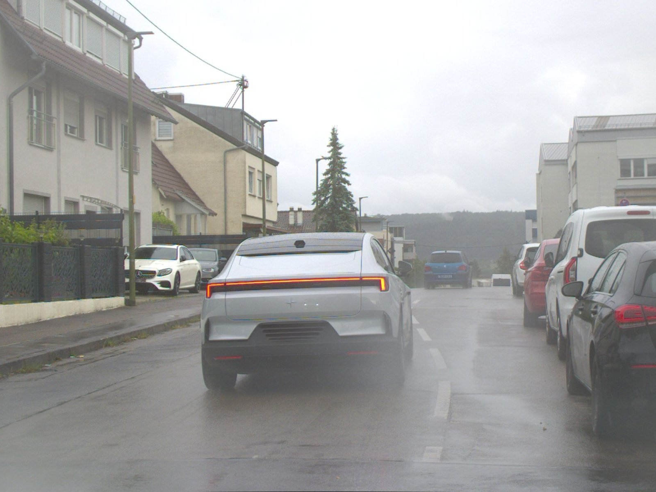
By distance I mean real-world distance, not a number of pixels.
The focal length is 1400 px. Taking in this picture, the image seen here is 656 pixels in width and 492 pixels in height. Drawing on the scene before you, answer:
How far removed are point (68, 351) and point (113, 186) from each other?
79.4ft

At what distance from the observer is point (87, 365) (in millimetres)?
18671

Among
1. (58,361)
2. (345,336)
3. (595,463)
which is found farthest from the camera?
(58,361)

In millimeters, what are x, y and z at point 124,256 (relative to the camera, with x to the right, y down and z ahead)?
(-4553, 241, 31304)

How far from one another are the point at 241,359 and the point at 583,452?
3853 mm

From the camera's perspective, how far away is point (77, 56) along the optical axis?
3778cm

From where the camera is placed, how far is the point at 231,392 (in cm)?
1265

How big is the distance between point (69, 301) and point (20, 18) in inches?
406

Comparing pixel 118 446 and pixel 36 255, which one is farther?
pixel 36 255

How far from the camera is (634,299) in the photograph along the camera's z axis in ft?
31.8

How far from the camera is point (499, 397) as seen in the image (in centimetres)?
1311

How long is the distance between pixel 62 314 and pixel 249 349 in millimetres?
14239

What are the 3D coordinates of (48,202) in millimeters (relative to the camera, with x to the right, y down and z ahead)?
(-7472, -1152, 37456)

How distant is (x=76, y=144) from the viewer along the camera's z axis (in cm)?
3942

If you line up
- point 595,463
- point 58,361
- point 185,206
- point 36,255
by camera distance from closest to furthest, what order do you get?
point 595,463
point 58,361
point 36,255
point 185,206

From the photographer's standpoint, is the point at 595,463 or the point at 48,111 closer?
the point at 595,463

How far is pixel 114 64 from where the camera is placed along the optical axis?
43790mm

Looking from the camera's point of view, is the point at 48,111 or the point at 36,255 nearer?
the point at 36,255

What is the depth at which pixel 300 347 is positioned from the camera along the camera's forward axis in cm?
1264

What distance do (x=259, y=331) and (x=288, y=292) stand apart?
17.2 inches

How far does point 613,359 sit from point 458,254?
147 feet

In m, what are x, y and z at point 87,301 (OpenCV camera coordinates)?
(-4.78, 1.09, 27.88)

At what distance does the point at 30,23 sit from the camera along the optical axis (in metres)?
35.1
